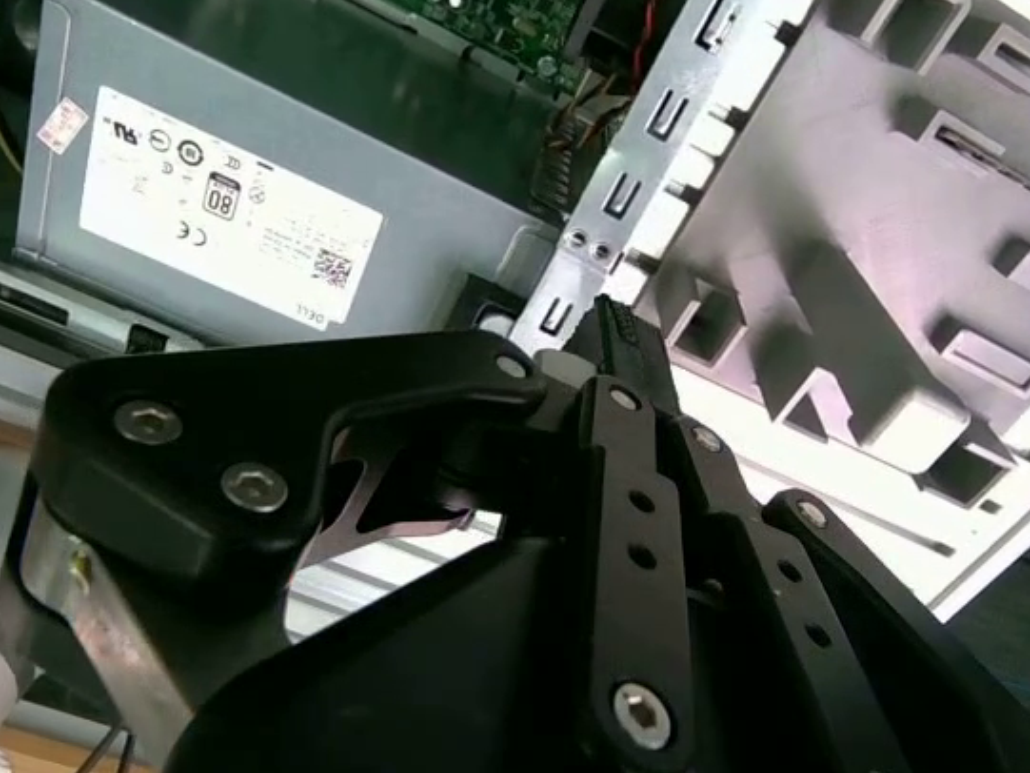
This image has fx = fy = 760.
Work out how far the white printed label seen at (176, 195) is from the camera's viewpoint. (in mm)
about 206 millimetres
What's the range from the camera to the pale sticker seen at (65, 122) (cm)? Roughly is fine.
about 20 centimetres
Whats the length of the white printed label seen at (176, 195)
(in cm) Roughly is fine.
about 8 centimetres
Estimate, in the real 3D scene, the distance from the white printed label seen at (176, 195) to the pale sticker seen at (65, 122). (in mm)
about 31 millimetres
